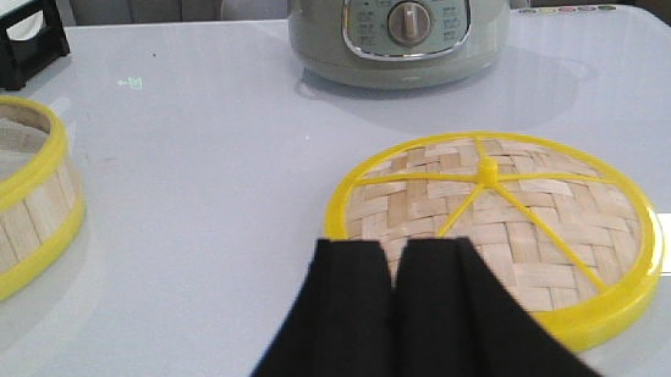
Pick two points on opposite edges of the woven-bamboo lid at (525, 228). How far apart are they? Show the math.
Actual size ≈ 21.5 cm
Edges: (365, 162), (655, 283)
Apparent size = √((655 − 365)² + (283 − 162)²) = 314 px
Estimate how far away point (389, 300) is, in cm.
9.7
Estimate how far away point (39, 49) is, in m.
0.715
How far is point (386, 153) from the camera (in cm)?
47.9
